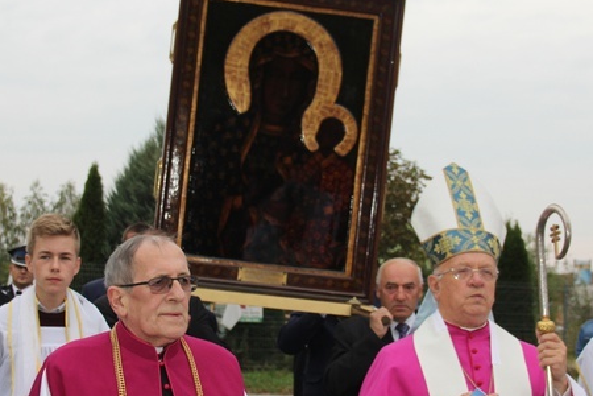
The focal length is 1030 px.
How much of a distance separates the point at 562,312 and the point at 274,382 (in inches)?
275

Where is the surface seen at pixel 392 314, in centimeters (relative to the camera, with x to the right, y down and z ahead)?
(53, 65, 573)

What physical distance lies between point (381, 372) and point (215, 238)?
280 centimetres

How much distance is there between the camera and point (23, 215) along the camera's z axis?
103 feet

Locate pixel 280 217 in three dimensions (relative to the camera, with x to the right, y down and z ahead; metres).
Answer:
(-0.11, 0.13, 6.85)

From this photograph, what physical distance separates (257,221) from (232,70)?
1001mm

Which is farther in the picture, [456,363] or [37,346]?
[37,346]

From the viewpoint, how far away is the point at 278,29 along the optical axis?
6.76 meters

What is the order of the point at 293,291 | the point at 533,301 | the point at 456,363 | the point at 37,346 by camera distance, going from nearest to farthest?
the point at 456,363
the point at 37,346
the point at 293,291
the point at 533,301

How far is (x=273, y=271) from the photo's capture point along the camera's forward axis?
22.0 feet

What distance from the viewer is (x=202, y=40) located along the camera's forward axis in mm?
6676

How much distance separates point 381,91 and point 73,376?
4030 millimetres

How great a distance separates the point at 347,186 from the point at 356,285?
0.66 meters

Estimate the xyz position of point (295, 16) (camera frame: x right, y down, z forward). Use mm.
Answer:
(-5, -1181, 6744)

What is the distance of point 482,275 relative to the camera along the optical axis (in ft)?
13.3

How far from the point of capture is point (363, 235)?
6803 mm

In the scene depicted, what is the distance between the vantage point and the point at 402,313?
571 cm

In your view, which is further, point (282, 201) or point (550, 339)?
point (282, 201)

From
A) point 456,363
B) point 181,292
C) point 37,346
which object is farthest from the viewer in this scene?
point 37,346

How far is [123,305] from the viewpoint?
345 cm

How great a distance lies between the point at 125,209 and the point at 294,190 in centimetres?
1969

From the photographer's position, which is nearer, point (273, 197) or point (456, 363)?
point (456, 363)

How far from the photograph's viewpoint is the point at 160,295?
132 inches
